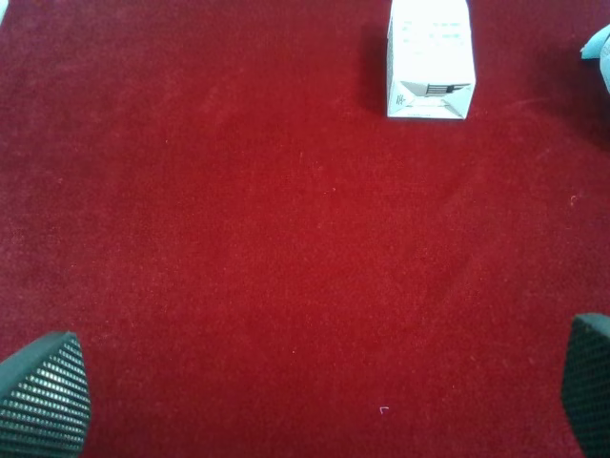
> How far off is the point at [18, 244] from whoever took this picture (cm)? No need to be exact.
41cm
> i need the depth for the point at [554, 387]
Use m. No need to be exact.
0.36m
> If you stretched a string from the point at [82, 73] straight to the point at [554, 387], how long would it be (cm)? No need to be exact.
44cm
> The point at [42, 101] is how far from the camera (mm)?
487mm
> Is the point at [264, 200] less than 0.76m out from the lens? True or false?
true
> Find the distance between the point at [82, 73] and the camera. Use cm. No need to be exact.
50cm
